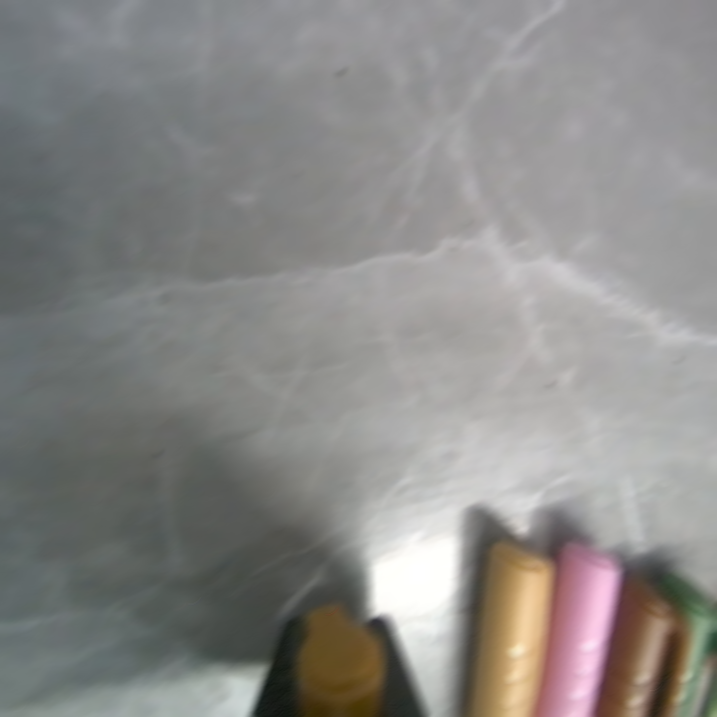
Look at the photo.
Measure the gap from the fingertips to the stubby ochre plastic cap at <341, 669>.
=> Something like 1.1in.
